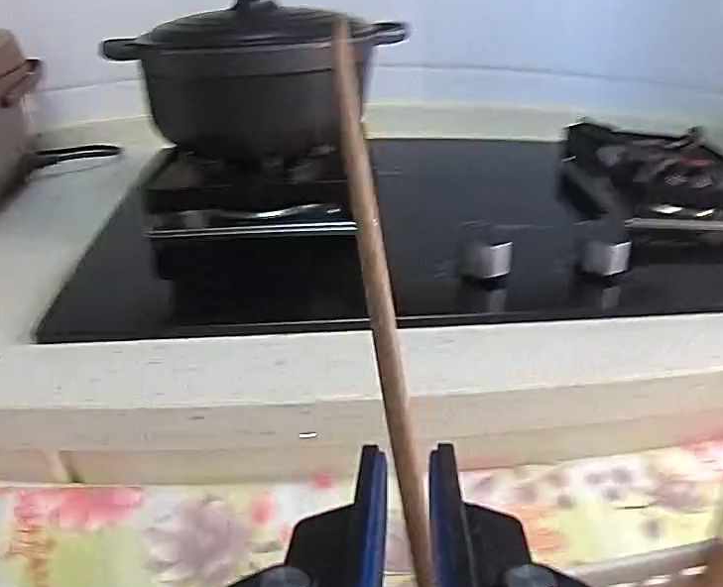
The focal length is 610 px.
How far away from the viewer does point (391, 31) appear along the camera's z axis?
564 millimetres

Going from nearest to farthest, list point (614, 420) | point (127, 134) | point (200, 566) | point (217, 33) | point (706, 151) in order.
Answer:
point (200, 566) → point (614, 420) → point (217, 33) → point (706, 151) → point (127, 134)

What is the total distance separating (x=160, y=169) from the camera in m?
0.554

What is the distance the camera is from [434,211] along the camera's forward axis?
60.2 cm

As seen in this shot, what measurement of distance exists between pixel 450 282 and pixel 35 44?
0.737m

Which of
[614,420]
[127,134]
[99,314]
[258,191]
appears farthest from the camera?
[127,134]

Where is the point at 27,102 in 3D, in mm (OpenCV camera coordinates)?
(-437, -249, 684)

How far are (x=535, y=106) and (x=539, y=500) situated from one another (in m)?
0.666

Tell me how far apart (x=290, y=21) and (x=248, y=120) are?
97 mm

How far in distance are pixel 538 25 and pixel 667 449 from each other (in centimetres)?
65.4

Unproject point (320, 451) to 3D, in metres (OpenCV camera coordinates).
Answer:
(-0.028, 0.107, 0.406)

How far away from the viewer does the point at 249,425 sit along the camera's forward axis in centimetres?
36.8

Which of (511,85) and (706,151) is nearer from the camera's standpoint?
(706,151)

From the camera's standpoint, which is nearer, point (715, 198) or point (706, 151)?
point (715, 198)

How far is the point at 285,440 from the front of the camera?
0.376 m

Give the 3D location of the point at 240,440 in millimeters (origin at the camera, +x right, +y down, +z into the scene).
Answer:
(-77, 92, 373)

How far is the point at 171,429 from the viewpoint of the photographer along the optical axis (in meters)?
0.365

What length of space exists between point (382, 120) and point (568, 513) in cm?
62.6

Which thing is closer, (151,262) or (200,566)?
(200,566)

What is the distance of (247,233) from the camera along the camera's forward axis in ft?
1.789

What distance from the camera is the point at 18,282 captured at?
0.496m

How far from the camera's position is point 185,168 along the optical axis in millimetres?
550

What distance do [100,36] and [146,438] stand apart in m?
0.673
